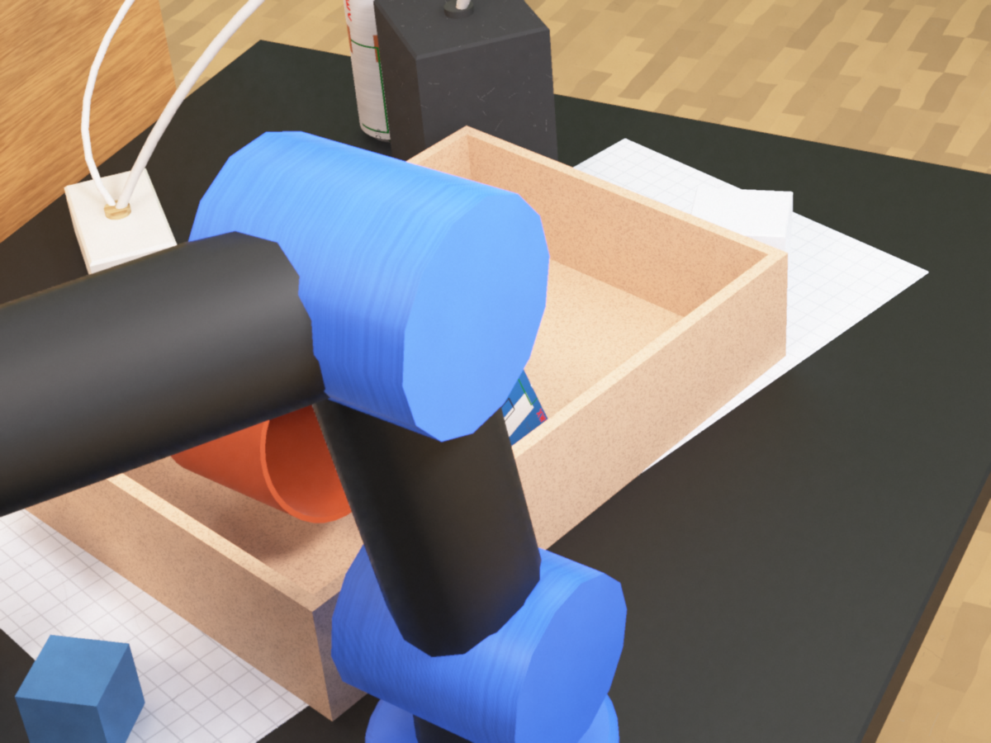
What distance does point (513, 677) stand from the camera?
76.4 cm

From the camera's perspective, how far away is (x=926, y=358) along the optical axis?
1.118 meters

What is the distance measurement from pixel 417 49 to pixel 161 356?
63.0 cm

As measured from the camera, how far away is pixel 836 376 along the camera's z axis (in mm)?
1112

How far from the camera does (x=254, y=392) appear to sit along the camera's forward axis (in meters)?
0.637

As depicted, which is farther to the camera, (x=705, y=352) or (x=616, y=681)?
(x=705, y=352)

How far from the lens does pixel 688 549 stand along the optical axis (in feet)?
3.280

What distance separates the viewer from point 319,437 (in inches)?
40.07

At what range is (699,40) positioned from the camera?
2801 millimetres

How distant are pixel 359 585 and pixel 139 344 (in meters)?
0.219

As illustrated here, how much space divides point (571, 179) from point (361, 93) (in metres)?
0.248

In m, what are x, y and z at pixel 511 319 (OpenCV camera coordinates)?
(0.006, -0.019, 0.667)

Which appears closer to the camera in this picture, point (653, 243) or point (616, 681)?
point (616, 681)

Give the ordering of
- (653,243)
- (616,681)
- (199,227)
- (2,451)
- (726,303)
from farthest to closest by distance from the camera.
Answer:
(653,243) > (726,303) > (616,681) > (199,227) > (2,451)

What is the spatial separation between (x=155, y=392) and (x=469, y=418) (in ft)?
0.368

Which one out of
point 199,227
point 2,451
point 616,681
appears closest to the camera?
point 2,451

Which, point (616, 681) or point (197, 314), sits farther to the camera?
point (616, 681)

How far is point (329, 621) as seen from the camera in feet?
2.910

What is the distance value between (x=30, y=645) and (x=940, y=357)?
0.552 m

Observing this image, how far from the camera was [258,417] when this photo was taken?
0.651 m

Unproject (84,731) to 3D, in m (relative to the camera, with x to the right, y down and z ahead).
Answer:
(-0.198, 0.173, 0.894)

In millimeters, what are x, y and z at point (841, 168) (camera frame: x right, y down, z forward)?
(242, -142, 1301)

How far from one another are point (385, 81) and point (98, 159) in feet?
1.163
